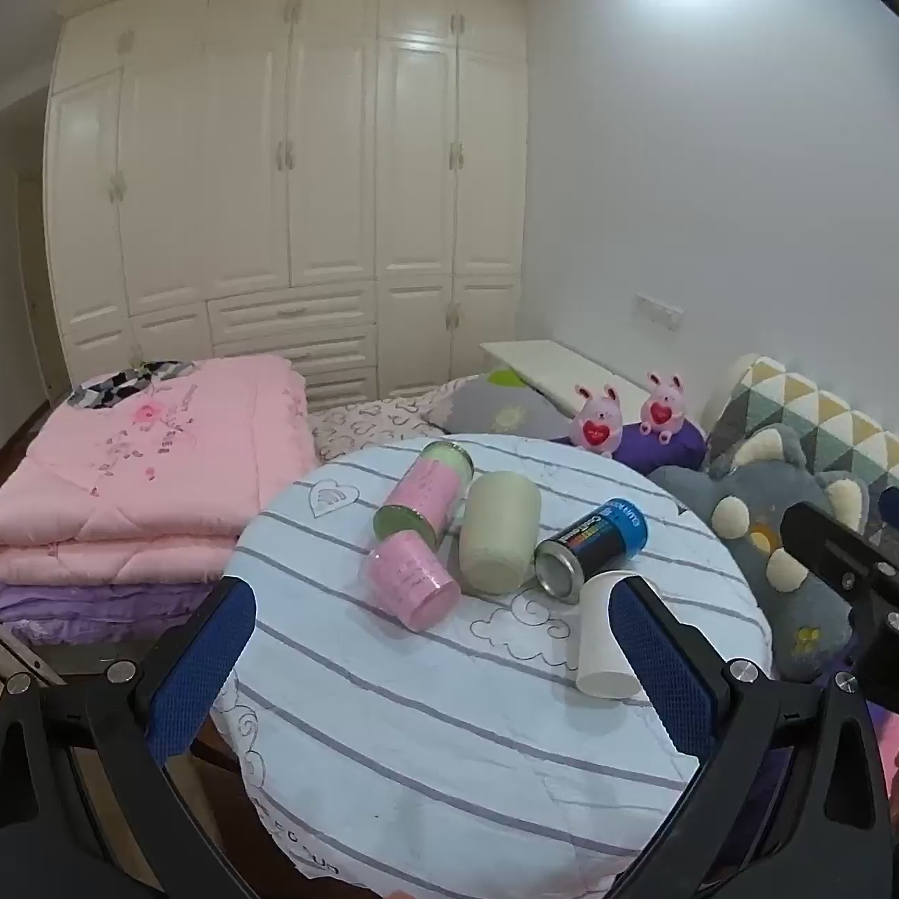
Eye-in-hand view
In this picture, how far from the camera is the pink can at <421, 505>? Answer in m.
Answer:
0.399 meters
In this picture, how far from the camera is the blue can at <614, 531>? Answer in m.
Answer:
0.370 meters
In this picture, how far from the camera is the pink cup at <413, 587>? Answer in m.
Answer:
0.329 meters
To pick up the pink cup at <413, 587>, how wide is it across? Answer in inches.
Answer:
2.5 inches
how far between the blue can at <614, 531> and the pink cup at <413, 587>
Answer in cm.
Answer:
19.3 centimeters
